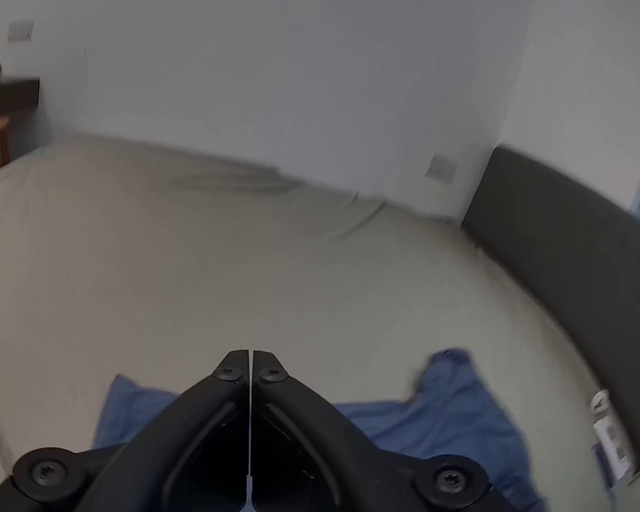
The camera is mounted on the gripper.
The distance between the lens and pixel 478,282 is 110 cm.
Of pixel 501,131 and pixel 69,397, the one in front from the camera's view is pixel 69,397.
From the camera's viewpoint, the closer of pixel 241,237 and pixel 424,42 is pixel 241,237.
